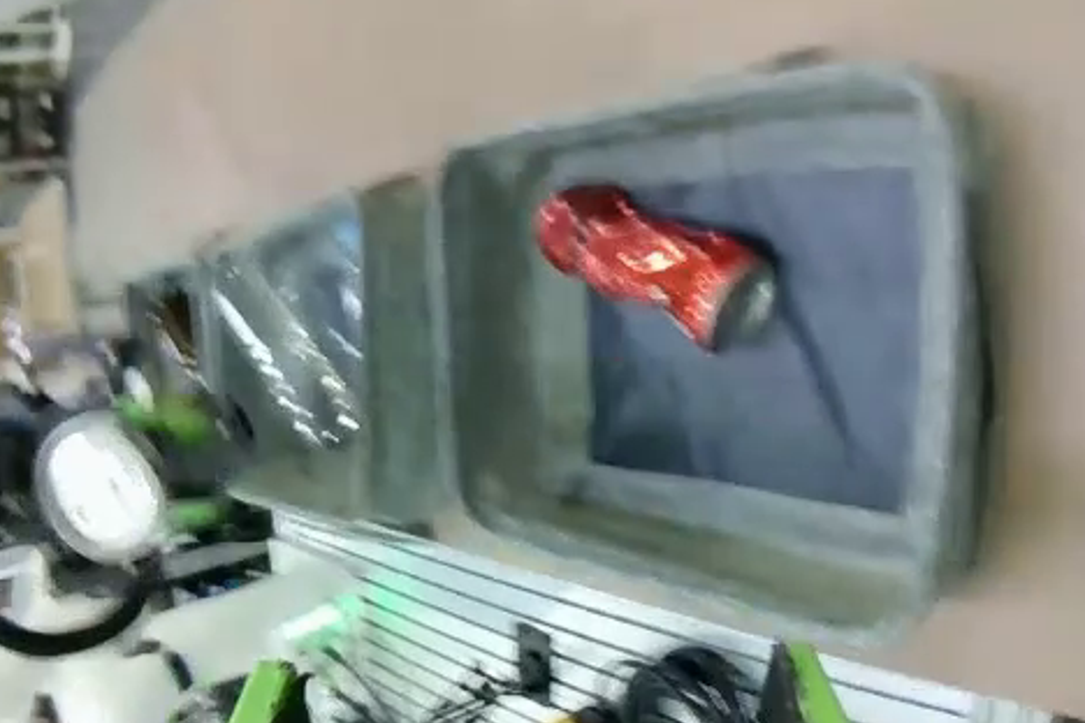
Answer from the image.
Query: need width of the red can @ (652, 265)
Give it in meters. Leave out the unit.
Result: 0.044
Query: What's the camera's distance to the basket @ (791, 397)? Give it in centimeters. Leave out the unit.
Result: 40.0
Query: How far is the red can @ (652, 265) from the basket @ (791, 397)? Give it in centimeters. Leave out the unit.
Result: 9.4
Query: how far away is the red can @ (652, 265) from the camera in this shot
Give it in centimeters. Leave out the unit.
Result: 39.9
